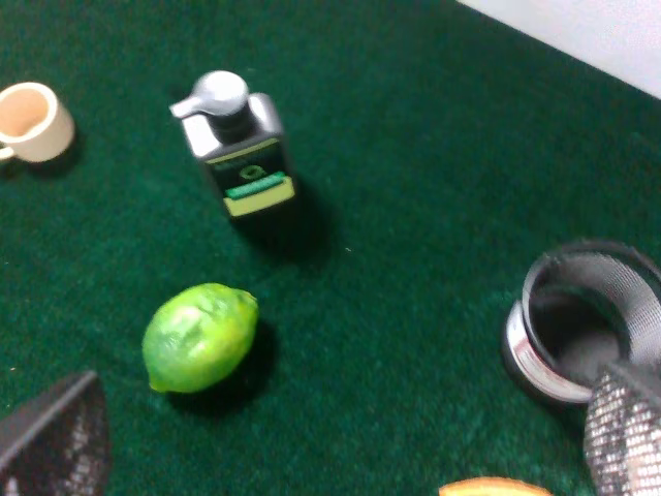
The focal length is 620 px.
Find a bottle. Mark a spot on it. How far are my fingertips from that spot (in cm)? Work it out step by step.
Where the fingertips would meet: at (352, 411), depth ≈ 12.0 cm
Bottle: at (232, 126), depth ≈ 39.4 cm
Forward = object depth − fingertip depth = 39.4 − 12.0 = 27.4 cm
Right of the fingertips ≈ -6.5 cm
Down from the fingertips ≈ -11.0 cm
Straight-line distance = √(forward² + right² + down²) = √(27.4² + (-6.5)² + (-11.0)²) = 30.2 cm
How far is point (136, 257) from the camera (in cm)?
49.6
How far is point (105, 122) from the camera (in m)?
0.543
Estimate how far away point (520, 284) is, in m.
0.473
